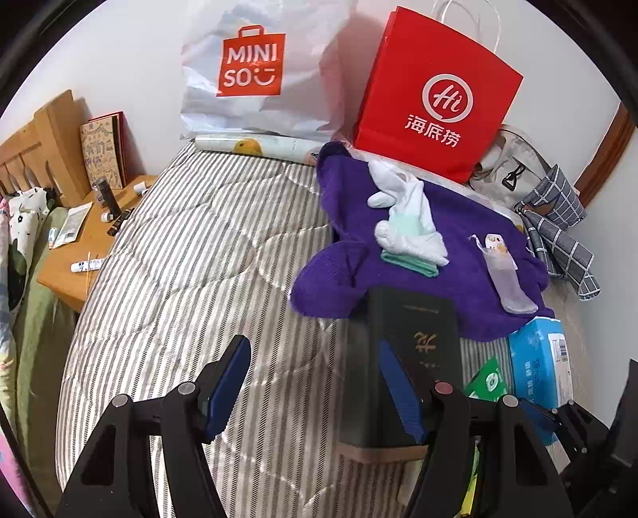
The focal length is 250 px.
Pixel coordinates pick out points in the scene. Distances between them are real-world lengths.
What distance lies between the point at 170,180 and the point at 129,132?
388 mm

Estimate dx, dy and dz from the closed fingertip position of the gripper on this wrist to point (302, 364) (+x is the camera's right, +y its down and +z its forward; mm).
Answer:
(-10, 37, 62)

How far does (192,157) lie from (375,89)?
288 millimetres

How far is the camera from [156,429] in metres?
0.06

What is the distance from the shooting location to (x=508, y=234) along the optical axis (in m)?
0.32

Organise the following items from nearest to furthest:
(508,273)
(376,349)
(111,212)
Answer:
(376,349) → (508,273) → (111,212)

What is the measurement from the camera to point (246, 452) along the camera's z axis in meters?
0.14

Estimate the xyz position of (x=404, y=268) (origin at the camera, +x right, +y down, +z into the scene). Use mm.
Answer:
(97, -9, 254)

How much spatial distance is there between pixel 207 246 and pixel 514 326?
0.36 m

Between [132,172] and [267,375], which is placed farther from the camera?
[132,172]

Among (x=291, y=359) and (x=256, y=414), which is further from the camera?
(x=291, y=359)

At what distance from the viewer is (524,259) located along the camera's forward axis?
0.944 ft

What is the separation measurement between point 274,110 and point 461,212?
0.31 m

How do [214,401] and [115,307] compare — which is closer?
[214,401]

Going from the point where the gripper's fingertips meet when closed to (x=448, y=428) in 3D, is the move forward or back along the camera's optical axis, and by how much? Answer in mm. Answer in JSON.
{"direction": "back", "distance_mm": 76}

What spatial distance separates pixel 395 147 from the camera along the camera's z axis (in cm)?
34.9

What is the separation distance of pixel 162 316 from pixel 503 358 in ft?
1.24

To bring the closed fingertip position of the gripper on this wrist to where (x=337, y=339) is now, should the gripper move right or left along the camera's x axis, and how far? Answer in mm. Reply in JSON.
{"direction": "right", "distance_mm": 20}

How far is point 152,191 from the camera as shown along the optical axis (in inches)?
10.21

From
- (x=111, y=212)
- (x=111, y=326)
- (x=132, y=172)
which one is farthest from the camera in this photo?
(x=132, y=172)

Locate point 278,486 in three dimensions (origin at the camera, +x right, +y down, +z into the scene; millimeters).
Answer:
(-28, 159, 134)

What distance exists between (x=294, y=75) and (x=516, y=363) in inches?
17.53

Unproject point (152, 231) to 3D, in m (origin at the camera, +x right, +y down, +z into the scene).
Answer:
(-0.183, -0.051, 0.229)

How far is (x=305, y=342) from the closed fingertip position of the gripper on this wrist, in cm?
7.5

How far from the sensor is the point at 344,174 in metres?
0.29

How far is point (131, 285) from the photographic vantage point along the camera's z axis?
19.3cm

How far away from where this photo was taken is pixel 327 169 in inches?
11.35
